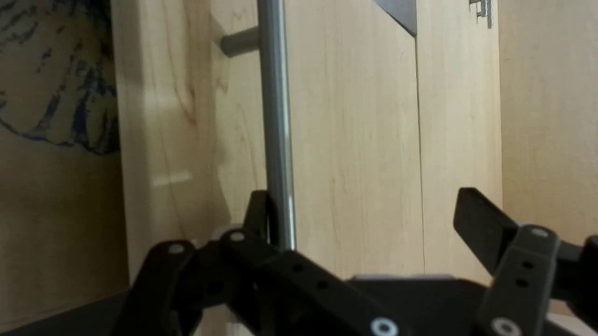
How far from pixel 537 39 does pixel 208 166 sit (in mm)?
1179

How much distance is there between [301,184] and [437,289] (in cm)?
14.2

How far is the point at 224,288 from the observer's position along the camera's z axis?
0.115 m

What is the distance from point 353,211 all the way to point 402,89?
0.176m

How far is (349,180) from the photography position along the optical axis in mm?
283

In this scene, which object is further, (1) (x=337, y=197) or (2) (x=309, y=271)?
(1) (x=337, y=197)

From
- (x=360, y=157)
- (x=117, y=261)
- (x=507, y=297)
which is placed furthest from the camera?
(x=360, y=157)

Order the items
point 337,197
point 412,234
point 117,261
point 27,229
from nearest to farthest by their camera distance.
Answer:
point 27,229 → point 117,261 → point 337,197 → point 412,234

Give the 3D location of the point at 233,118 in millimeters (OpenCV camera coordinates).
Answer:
(-36, -27, 182)

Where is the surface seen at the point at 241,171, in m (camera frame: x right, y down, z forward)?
(-0.032, 0.002, 0.185)

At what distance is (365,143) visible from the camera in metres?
0.307

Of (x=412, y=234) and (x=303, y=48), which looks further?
(x=412, y=234)

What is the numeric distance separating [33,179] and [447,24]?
1.957 ft

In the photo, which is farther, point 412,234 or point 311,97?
point 412,234

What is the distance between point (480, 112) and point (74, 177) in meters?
0.843

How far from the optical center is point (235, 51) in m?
0.176

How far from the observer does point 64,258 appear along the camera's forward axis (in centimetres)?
14.0

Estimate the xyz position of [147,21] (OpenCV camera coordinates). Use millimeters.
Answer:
(-65, -62, 145)

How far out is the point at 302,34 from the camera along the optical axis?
0.233 m

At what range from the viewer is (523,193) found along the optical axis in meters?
1.072

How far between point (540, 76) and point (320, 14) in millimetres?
1037

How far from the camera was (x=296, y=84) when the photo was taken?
0.226 m

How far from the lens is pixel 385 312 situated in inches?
2.92
